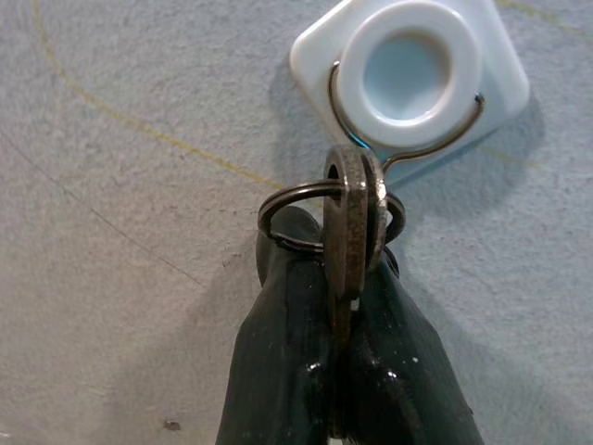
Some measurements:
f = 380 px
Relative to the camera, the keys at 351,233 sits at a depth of 6 cm.
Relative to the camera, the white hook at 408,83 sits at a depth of 9 cm.
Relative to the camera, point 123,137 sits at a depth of 12 cm.
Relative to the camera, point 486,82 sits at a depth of 9 cm.
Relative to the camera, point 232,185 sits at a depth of 12 cm.
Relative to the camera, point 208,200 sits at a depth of 12 cm.
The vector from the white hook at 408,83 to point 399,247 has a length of 5 cm.
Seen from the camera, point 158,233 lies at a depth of 13 cm.
